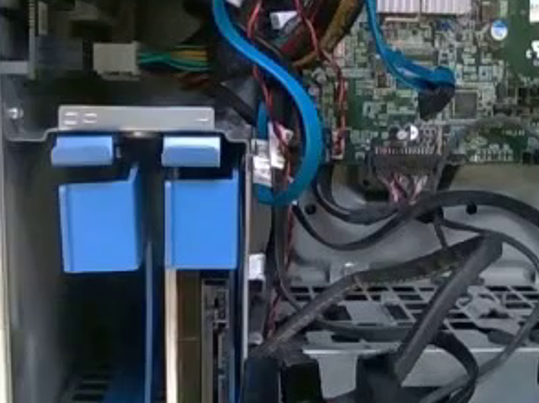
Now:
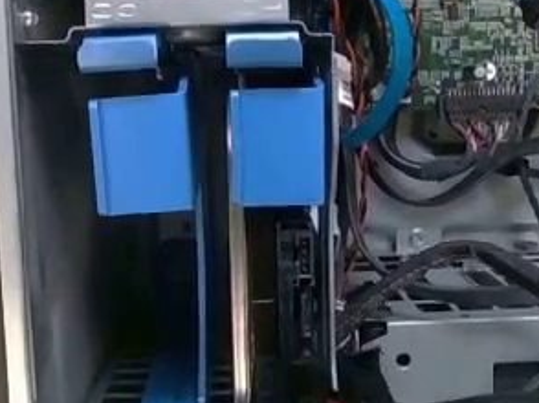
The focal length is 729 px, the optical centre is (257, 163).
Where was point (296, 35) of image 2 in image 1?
[217, 142]
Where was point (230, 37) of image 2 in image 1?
[167, 141]
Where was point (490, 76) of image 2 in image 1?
[413, 136]
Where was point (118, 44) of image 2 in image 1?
[82, 146]
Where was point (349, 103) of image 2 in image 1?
[282, 167]
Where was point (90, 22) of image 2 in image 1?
[62, 126]
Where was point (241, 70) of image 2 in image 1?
[174, 166]
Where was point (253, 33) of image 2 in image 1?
[185, 138]
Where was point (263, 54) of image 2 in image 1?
[190, 157]
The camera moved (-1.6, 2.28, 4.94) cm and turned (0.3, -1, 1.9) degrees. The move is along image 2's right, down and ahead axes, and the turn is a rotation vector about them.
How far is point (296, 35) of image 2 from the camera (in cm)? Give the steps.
In image 1: (217, 142)
Lens distortion: small
Without the rotation = (217, 142) rotated by (-0.3, 1, -1.9) degrees = (229, 147)
Shift in y = 147 − 35 = 112 px
Pixels from centre = 147 − 163 = -16 px
Depth = (focal length × move down − pixels from centre × move ahead) / shift = (729 × 2.28 − (-16) × 4.94) / 112 = (1662.12 − (-79.04)) / 112 = 1741.16 / 112 = 15.5 cm
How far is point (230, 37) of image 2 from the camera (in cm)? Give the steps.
In image 1: (167, 141)
Lens distortion: small
Without the rotation = (167, 141) rotated by (-0.3, 1, -1.9) degrees = (179, 148)
Shift in y = 148 − 37 = 111 px
Pixels from centre = 148 − 163 = -15 px
Depth = (focal length × move down − pixels from centre × move ahead) / shift = (729 × 2.28 − (-15) × 4.94) / 111 = (1662.12 − (-74.1)) / 111 = 1736.22 / 111 = 15.6 cm
